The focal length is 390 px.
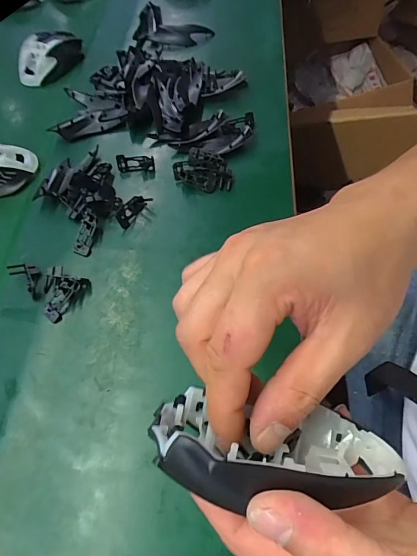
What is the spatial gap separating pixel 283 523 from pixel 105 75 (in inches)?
22.47

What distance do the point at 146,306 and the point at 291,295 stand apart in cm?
22.4

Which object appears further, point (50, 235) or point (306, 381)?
point (50, 235)

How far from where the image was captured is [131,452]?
30.8 centimetres

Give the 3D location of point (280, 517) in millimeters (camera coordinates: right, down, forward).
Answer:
(26, 86, 139)

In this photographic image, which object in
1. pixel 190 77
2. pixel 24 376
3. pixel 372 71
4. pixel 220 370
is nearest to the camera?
pixel 220 370

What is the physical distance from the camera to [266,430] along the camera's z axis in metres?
0.179

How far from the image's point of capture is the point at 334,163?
102.8 cm

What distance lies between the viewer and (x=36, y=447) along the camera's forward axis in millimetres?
310

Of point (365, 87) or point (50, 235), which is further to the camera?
point (365, 87)

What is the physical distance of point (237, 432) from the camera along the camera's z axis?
0.179m

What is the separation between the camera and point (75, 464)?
0.304m

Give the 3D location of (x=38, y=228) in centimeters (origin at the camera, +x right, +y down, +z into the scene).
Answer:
(-18.3, -5.3, 41.7)

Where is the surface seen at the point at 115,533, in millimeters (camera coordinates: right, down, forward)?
(-68, 185, 280)

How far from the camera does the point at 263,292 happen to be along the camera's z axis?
169mm

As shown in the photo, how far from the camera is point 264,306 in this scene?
0.169 meters

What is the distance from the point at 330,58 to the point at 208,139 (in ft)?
3.882

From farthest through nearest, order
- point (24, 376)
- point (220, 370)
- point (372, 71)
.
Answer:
point (372, 71) > point (24, 376) > point (220, 370)

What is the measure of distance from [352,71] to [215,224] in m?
1.296

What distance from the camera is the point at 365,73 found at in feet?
4.569

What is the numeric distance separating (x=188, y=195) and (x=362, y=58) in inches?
52.42

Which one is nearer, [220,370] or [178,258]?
[220,370]
